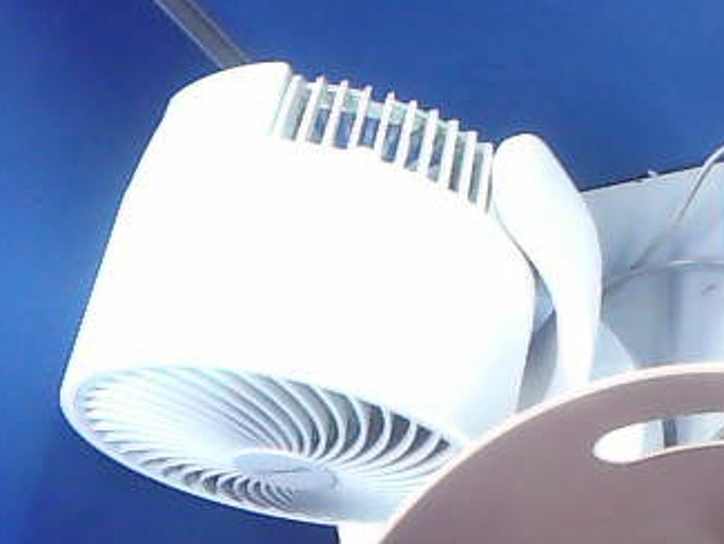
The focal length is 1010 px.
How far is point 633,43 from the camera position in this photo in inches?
22.15

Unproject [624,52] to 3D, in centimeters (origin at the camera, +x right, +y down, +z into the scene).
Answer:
(15.0, -12.6, 57.0)

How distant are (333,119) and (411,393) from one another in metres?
0.122

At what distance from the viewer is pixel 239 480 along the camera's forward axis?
1.557ft

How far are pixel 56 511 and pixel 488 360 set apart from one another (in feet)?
0.717

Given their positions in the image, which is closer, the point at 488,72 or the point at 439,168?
the point at 439,168

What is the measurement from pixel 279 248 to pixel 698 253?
0.964 feet

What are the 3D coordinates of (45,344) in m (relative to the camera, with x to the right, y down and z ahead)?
(-0.147, 0.035, 0.503)

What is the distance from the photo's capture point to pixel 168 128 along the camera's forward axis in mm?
457

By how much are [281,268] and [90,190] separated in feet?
0.621

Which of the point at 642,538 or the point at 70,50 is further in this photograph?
the point at 70,50

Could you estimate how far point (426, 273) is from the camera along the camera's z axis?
0.399 metres

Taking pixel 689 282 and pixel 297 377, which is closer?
pixel 297 377

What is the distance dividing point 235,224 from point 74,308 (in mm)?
153

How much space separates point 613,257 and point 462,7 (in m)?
0.180

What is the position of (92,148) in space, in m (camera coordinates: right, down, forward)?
(-0.136, -0.063, 0.549)

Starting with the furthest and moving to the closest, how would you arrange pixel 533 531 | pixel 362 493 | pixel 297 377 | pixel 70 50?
pixel 70 50
pixel 362 493
pixel 297 377
pixel 533 531

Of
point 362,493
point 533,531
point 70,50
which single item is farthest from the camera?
point 70,50

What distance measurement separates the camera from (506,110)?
0.632 metres

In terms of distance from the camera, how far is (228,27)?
62.5 centimetres

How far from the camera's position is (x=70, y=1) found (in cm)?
55.4

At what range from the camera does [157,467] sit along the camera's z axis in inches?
18.74

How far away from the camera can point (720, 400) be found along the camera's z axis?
0.792 feet
